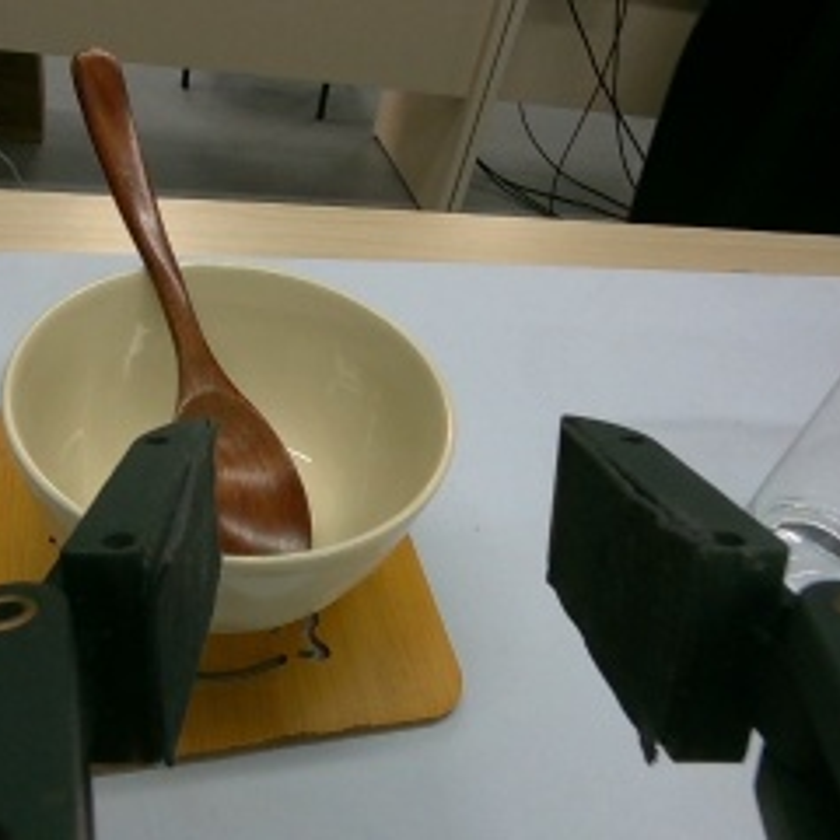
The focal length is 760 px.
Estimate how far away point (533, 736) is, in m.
0.222
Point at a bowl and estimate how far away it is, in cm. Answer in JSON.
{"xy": [334, 372], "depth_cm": 25.6}
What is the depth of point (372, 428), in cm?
24.6
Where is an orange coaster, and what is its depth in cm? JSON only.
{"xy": [348, 673], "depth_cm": 22.3}
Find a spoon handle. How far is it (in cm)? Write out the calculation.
Location: (96, 64)
Edge pixels: (88, 51), (199, 375)
Apparent size = sqrt((199 - 88)**2 + (375 - 51)**2) = 342 px
Real size ~ 11.1 cm
Depth = focal length * real size / apparent size = 760 * 11.1 / 342 = 24.7 cm
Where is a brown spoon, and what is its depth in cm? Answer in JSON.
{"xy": [260, 491], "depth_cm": 22.1}
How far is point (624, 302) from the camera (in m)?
0.418
